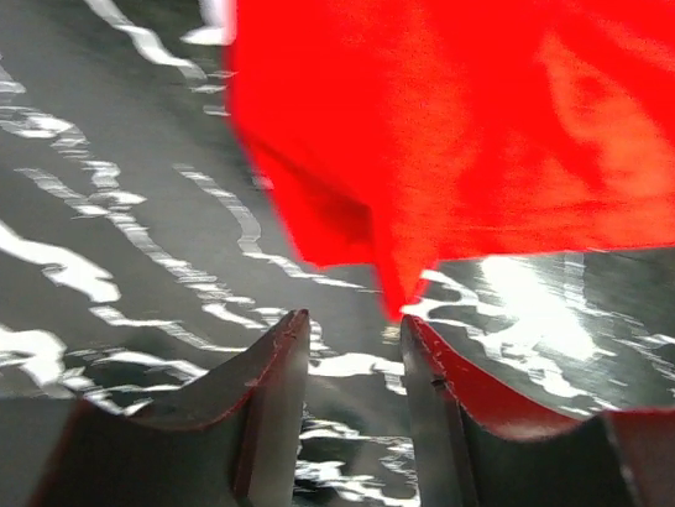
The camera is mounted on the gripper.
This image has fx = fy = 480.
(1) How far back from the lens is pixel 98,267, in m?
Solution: About 0.183 meters from the camera.
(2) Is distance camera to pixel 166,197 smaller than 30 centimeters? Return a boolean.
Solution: true
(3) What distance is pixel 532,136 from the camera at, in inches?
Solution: That's 6.0 inches.
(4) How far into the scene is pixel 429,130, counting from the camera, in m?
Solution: It's 0.134 meters away.
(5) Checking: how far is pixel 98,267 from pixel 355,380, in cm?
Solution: roughly 12.3 centimeters
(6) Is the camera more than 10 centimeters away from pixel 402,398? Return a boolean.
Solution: true
